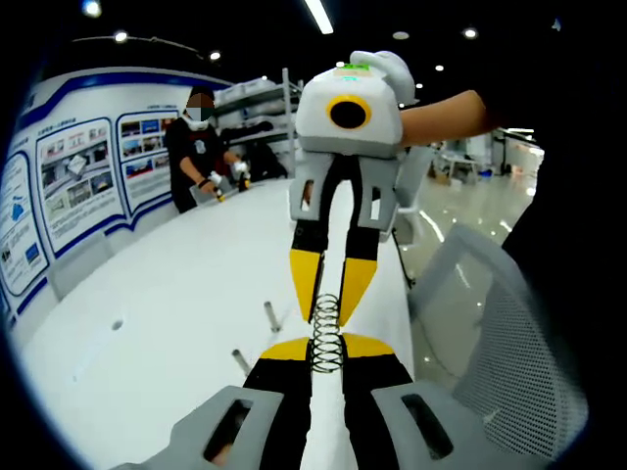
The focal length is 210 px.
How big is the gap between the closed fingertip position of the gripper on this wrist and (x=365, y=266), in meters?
0.051

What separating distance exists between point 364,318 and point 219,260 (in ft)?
1.375

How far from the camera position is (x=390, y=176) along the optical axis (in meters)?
0.145

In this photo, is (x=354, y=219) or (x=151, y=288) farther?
(x=151, y=288)

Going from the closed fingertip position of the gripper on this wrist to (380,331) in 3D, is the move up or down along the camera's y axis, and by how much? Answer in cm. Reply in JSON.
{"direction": "down", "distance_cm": 8.4}

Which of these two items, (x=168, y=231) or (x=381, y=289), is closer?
(x=381, y=289)

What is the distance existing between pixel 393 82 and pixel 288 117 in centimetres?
219.1

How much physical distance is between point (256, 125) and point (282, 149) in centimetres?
82.9

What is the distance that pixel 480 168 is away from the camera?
4.026 metres

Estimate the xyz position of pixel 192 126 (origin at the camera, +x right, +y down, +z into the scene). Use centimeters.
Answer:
(-89.2, -79.7, 110.0)

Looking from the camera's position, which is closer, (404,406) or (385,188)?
(404,406)

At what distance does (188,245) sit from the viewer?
0.653 m

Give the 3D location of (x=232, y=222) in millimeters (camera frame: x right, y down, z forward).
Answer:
(-362, -72, 814)

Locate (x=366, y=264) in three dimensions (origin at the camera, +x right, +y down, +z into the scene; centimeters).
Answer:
(3.0, 1.6, 13.0)

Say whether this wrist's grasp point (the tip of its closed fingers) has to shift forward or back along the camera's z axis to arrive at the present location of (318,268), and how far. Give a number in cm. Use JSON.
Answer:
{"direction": "forward", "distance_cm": 2.0}

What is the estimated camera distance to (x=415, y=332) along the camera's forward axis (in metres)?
0.296

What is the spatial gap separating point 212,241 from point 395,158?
0.679 meters

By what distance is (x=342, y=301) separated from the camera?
0.418ft

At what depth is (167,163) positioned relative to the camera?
1889 mm

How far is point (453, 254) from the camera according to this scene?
27.9 cm

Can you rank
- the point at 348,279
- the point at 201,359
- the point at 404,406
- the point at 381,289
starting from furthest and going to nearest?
the point at 381,289, the point at 201,359, the point at 348,279, the point at 404,406

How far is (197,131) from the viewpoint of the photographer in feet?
3.762

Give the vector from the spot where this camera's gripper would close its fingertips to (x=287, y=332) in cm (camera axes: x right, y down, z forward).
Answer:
(-5.4, 8.9, 19.1)

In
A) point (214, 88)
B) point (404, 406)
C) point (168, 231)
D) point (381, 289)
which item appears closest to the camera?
point (404, 406)

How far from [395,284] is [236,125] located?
8.854ft

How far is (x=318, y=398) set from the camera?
20.2 centimetres

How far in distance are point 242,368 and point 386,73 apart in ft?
1.098
